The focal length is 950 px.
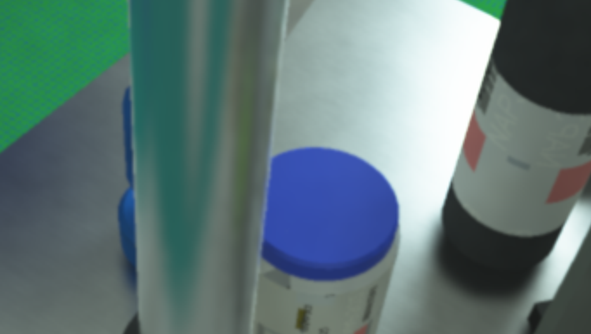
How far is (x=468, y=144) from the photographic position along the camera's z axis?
61.3 cm

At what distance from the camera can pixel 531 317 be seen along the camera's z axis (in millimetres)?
622

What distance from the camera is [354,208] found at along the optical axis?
0.49 metres

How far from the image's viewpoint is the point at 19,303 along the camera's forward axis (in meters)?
0.61

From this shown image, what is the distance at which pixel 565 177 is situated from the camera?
1.911 ft

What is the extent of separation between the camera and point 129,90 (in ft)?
1.90

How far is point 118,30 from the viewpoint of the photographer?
5.831 ft

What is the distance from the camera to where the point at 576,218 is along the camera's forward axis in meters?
0.69

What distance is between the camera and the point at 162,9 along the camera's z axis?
261 millimetres
